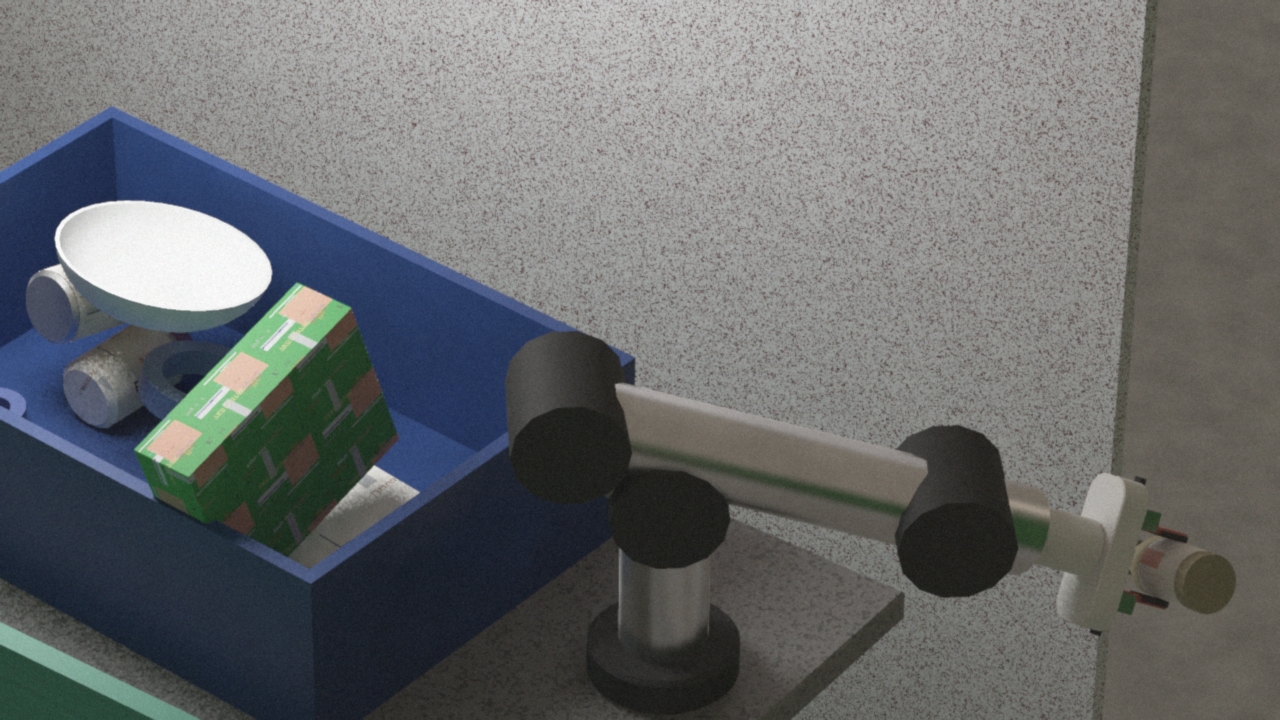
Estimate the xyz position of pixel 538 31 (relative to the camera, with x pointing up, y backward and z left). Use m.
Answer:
(0.299, -4.810, 0.092)

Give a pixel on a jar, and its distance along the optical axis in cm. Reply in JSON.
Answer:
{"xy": [113, 375], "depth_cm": 453.9}

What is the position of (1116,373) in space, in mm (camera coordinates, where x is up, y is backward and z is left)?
(-12, -4584, -413)

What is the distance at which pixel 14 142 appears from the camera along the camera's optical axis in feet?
17.513

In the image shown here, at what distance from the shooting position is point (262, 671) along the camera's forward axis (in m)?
4.221

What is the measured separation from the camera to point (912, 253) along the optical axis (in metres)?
4.662

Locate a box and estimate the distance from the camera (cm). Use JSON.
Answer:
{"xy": [275, 426], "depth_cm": 421.1}

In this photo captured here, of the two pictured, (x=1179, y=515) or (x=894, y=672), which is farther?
(x=1179, y=515)

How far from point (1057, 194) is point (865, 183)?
0.205m

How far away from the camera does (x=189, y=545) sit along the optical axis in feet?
13.805

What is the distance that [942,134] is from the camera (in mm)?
4572

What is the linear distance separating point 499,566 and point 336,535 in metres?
0.136

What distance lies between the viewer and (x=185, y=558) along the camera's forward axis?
4219 millimetres

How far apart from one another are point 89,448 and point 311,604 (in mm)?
480

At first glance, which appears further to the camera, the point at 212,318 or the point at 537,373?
the point at 212,318

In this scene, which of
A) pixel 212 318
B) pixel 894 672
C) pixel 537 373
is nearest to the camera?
pixel 537 373

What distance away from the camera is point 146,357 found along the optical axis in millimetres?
4535

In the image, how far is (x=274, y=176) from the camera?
5.124 metres

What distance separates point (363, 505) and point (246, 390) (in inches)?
8.53
